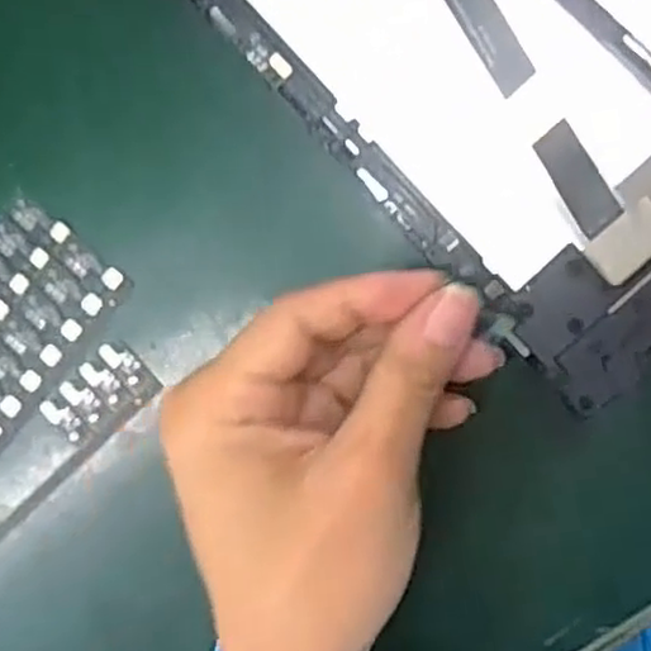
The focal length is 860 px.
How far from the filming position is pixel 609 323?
0.833 ft

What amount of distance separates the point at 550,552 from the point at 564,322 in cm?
9.1

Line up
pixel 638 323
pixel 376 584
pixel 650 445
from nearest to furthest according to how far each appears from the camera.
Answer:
pixel 376 584 → pixel 638 323 → pixel 650 445

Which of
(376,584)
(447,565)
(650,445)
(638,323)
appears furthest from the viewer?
(447,565)

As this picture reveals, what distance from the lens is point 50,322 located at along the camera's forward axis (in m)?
0.322

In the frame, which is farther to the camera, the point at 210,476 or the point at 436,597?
the point at 436,597

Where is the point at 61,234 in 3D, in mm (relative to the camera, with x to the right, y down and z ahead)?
(-91, -33, 317)

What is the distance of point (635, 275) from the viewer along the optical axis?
0.249 meters

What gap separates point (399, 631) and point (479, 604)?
29 mm

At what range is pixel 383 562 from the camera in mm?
222

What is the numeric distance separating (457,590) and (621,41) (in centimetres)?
19.5

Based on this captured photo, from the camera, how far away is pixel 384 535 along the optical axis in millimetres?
221

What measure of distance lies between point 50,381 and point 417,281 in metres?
0.150

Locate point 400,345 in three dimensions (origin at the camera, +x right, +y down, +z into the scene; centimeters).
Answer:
(2.1, 0.5, 23.2)

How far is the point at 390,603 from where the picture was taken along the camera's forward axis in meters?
0.225

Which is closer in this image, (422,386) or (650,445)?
(422,386)

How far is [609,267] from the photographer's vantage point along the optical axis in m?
0.252

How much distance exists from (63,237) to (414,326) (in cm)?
14.7

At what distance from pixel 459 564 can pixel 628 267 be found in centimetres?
12.6

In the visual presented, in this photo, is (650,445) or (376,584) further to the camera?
(650,445)

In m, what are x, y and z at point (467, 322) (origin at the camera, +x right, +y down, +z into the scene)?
(0.039, -0.001, 0.231)

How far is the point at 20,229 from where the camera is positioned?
12.53 inches

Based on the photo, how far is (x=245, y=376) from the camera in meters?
0.229
